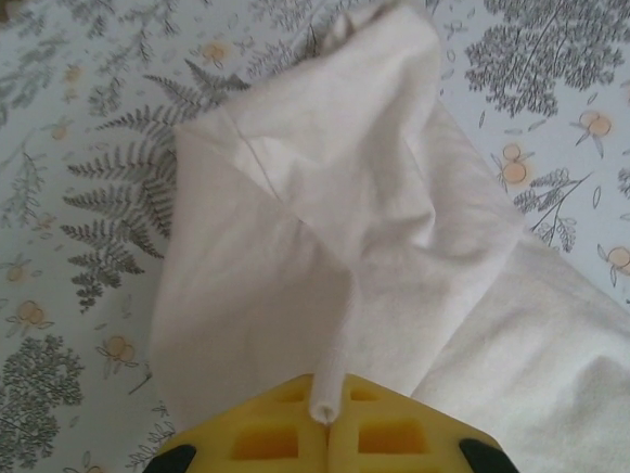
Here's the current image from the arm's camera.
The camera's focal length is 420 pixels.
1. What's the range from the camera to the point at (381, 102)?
~19.1 cm
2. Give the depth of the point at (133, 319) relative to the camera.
~22.0 cm
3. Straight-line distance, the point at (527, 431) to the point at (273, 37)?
~23.8 cm
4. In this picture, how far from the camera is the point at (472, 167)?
~18.3 cm
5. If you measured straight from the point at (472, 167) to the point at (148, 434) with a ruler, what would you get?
~19.6 cm
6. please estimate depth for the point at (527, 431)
~14.0 cm
